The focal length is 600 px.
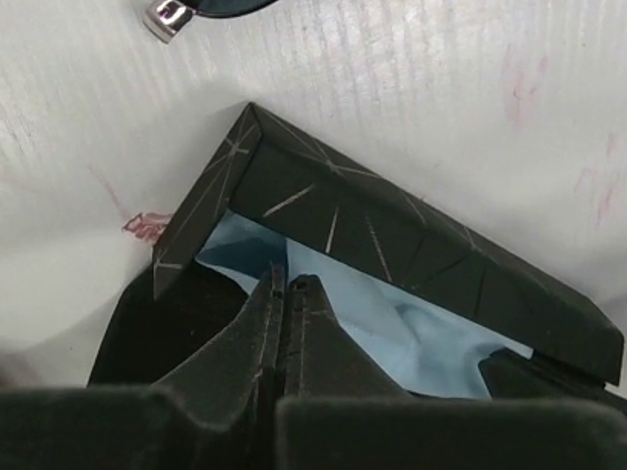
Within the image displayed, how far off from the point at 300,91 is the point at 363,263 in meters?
0.050

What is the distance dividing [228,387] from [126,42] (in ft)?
0.325

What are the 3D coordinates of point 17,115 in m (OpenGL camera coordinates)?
(-0.073, 0.030, -0.148)

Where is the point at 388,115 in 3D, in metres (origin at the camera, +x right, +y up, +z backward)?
(0.022, 0.035, -0.174)

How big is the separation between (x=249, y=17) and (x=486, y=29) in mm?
67

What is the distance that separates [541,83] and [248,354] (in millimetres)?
134

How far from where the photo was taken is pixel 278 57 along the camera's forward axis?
0.512 ft

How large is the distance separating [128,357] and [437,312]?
0.099m

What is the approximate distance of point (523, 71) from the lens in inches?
6.95

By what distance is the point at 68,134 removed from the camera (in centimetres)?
15.3

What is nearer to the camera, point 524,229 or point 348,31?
point 348,31

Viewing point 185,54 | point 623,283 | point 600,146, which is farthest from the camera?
point 623,283

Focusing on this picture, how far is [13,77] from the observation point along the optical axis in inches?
5.61

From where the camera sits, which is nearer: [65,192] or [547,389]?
[65,192]

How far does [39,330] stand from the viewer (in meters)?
0.185

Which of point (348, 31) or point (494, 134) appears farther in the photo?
point (494, 134)

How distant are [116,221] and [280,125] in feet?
0.180

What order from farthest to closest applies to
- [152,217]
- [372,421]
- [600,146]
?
[600,146] > [152,217] > [372,421]

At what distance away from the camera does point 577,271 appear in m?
0.231

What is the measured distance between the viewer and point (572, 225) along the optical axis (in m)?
0.217

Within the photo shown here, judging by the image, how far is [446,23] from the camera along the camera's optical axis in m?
0.162

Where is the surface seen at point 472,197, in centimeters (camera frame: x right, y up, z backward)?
(5.3, 1.3, -19.8)

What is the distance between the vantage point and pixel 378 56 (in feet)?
0.533
